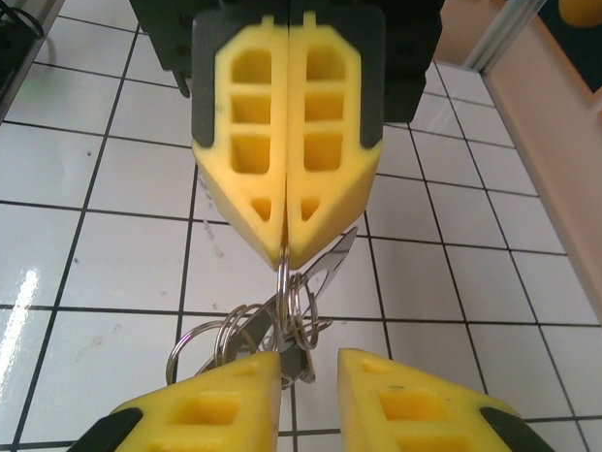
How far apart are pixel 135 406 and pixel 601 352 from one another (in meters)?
0.55

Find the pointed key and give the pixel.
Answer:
(334, 264)

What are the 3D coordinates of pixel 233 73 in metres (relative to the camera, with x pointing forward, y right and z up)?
(0.104, -0.018, 0.041)

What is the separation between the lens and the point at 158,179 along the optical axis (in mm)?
409

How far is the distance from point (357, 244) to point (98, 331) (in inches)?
10.58

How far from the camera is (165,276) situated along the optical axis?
354mm

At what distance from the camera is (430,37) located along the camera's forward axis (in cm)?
13.3

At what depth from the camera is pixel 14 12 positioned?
0.46 metres

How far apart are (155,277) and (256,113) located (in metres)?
0.28

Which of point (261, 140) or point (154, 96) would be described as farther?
point (154, 96)

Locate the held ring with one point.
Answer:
(283, 285)

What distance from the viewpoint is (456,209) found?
0.51m

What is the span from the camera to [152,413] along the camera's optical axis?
63mm

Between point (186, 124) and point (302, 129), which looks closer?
point (302, 129)

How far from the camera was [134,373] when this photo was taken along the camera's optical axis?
0.996ft

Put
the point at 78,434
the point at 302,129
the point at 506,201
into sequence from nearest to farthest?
1. the point at 302,129
2. the point at 78,434
3. the point at 506,201

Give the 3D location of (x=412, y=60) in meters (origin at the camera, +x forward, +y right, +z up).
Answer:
(0.141, 0.041, 0.061)

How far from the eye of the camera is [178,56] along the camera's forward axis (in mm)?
140

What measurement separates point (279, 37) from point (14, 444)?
32.0 cm
